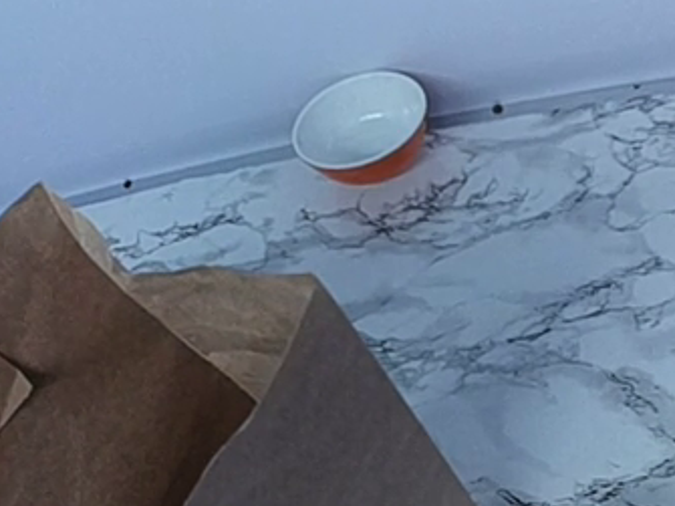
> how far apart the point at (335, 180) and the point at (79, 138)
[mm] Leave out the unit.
311
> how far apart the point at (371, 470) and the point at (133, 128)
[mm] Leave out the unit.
592
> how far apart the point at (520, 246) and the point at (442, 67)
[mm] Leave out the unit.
192
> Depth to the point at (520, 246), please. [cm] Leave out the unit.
51.0
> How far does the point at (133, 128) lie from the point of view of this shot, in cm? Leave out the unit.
69.9
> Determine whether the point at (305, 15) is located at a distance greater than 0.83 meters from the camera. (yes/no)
No
